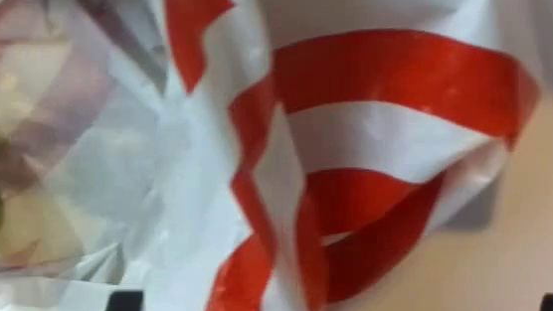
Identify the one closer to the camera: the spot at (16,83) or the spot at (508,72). spot at (508,72)
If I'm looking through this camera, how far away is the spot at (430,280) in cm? 30.9
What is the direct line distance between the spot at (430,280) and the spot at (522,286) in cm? 3.7
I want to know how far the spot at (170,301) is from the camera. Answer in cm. 28.4
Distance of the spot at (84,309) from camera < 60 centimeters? Yep.
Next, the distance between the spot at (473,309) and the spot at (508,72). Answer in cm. 13.1
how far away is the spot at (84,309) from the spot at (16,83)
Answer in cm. 9.9
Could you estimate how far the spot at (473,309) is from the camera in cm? 31.3
